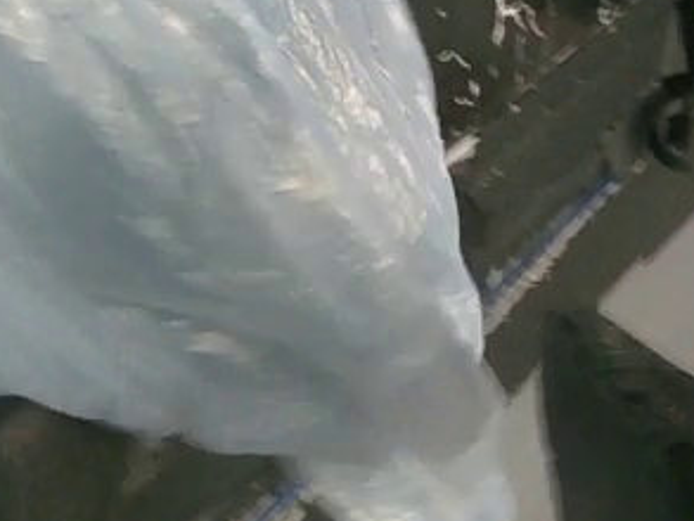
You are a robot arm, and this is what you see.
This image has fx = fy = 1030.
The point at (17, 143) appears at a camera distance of 10.6 centimeters.
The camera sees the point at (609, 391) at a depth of 10.2 centimeters.
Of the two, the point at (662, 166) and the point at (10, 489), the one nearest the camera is the point at (10, 489).
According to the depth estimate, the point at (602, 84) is 32.9 centimeters from the camera.
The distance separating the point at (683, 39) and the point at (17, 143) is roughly 30.8 centimeters.
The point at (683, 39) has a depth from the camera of 36.3 centimeters.
